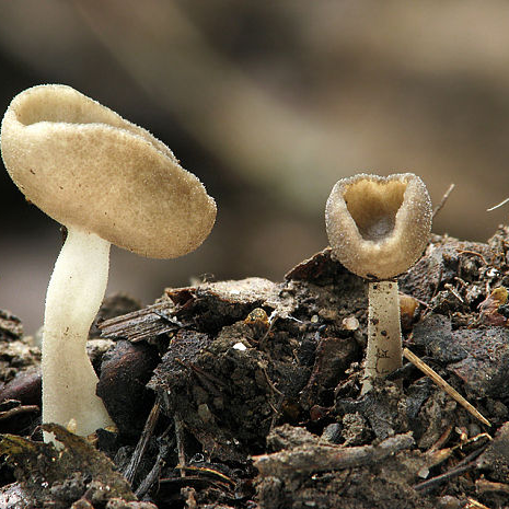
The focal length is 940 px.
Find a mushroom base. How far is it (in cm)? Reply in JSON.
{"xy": [72, 334], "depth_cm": 11.3}
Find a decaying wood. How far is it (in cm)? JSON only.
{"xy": [328, 457], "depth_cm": 9.7}
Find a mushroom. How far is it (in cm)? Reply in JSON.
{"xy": [95, 216], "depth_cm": 10.6}
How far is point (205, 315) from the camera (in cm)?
11.9
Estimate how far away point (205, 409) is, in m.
0.110
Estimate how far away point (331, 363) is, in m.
0.114
